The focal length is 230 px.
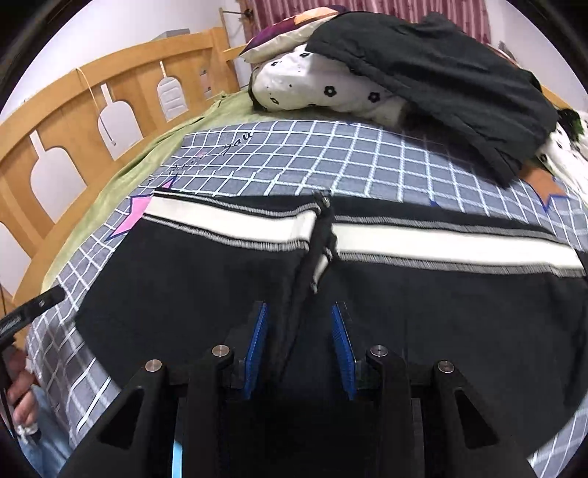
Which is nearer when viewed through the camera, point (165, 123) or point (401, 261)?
point (401, 261)

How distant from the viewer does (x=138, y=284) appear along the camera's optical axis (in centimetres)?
20.3

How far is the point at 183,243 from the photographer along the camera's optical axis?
8.83 inches

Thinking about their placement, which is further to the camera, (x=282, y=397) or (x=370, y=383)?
(x=282, y=397)

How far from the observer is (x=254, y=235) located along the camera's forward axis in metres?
0.204

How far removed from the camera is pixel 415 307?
153mm

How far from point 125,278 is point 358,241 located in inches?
10.43

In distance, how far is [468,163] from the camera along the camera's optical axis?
0.283 m

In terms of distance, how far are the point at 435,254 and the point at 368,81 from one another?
1.279ft

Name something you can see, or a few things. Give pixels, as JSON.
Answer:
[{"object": "dark garment", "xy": [441, 74]}]

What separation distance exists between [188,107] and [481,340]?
99.9cm

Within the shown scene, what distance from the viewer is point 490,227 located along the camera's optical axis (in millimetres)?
170

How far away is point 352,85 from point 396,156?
0.197 m

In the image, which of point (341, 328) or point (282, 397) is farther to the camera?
point (282, 397)

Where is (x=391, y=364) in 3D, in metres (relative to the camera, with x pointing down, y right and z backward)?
(0.039, 0.032, -0.065)

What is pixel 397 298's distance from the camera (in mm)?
162

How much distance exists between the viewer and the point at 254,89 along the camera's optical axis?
1.635 ft

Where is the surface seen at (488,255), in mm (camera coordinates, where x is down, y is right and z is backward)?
(5, 181, -159)
